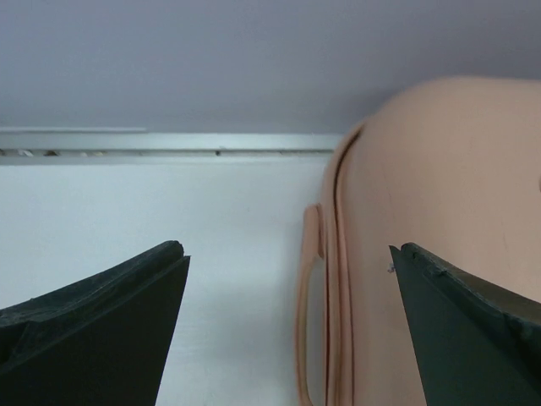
Q1. Could you work out the distance between the surface at column 243, row 186 and the surface at column 310, row 325? Round it.
A1. around 17 cm

Q2. Could you work out the distance between the surface at column 177, row 36 and the surface at column 139, row 43? Round it.
A2. around 3 cm

Q3. Could you work out the distance between the surface at column 176, row 25 and the surface at column 38, row 134? Round it.
A3. around 24 cm

